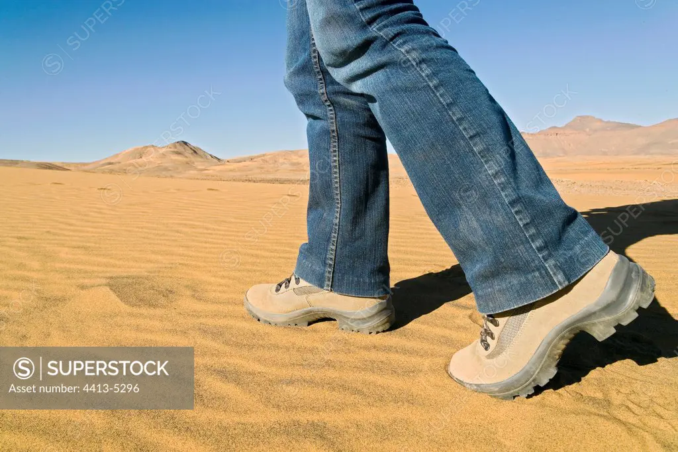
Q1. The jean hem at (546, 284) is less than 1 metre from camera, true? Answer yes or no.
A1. Yes.

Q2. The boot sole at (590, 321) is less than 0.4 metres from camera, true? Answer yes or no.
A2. No.

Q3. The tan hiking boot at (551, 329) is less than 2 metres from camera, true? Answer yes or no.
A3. Yes.

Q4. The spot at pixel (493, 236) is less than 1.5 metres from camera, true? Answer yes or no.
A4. Yes.

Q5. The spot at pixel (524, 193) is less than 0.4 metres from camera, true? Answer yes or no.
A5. No.

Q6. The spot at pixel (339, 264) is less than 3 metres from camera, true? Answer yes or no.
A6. Yes.

